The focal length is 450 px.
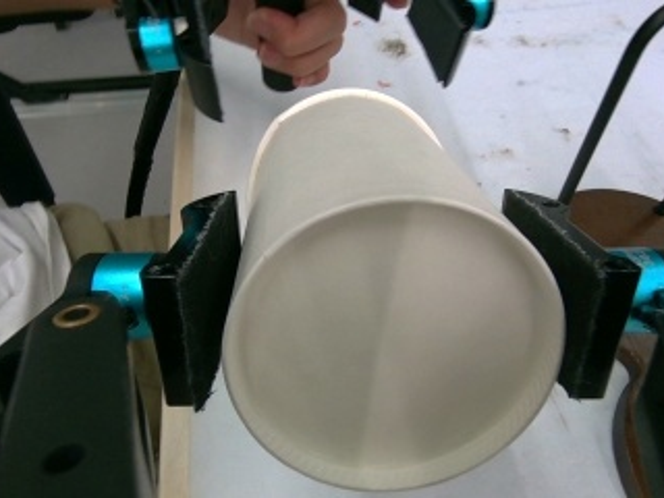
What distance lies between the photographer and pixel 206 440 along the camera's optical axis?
19.8cm

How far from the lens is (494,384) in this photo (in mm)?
82

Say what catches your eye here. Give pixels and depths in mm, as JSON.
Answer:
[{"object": "cup", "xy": [393, 312], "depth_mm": 76}]

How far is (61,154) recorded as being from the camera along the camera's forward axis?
1.154 metres

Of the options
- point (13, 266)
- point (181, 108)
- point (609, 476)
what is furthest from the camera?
point (181, 108)

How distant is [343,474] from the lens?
8.7 centimetres

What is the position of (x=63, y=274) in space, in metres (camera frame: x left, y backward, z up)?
(0.182, -0.304, -0.018)

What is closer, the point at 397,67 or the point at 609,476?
the point at 609,476

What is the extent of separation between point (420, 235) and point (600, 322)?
0.035 metres

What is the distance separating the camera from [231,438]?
198 mm

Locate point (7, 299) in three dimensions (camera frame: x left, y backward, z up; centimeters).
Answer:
(19.7, -27.2, -3.1)

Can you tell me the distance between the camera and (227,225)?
99 mm

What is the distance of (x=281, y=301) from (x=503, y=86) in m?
0.332

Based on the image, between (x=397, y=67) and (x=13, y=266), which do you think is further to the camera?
(x=397, y=67)

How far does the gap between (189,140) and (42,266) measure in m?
0.128

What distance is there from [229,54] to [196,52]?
0.276 meters

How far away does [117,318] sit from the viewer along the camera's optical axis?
2.69 inches

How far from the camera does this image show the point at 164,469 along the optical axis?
19.1cm
